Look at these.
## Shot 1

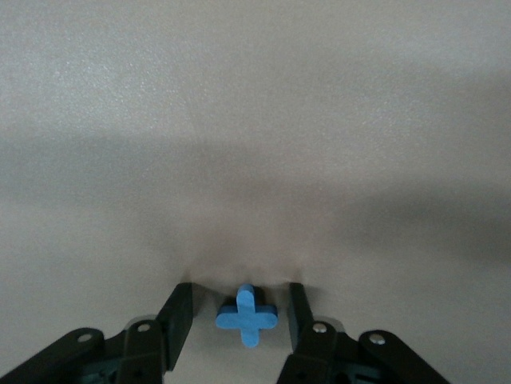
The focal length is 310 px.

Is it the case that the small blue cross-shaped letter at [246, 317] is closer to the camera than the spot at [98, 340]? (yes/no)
no
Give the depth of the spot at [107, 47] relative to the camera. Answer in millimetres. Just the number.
138
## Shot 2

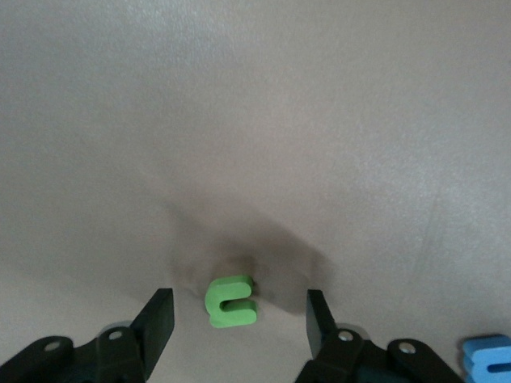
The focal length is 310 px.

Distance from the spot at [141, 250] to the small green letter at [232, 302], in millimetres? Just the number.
53
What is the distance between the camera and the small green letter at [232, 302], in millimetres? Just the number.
158
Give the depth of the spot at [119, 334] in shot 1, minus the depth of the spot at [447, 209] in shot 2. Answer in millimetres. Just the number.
-25
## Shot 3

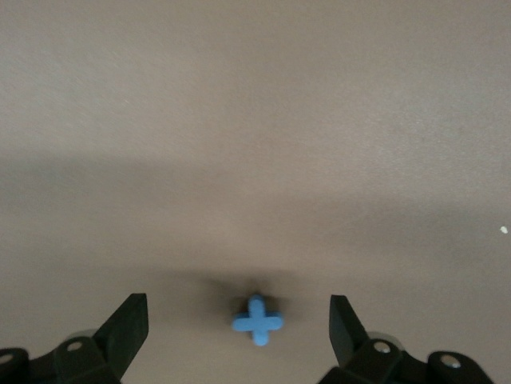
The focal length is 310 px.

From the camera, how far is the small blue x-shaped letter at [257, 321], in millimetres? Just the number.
184
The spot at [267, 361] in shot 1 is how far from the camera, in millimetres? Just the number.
159
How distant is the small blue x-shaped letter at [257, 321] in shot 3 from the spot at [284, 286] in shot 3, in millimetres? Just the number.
26
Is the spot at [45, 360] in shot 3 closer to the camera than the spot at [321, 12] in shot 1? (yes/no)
yes
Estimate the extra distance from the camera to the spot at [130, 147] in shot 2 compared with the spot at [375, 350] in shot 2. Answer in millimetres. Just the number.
37
